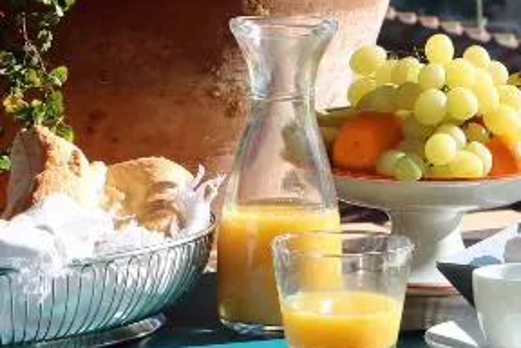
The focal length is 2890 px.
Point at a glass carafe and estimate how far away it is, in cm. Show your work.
Pixel: (274, 165)
Edge pixels: (248, 332), (295, 17)
Size in pixels = √((295 − 248)² + (332 − 17)²) = 318 px
Real size ≈ 21.0 cm
Depth = focal length × real size / size in pixels = 2890 × 21.0 / 318 = 190.8 cm
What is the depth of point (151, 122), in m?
2.21
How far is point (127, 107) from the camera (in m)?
2.20
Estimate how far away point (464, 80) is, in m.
2.01
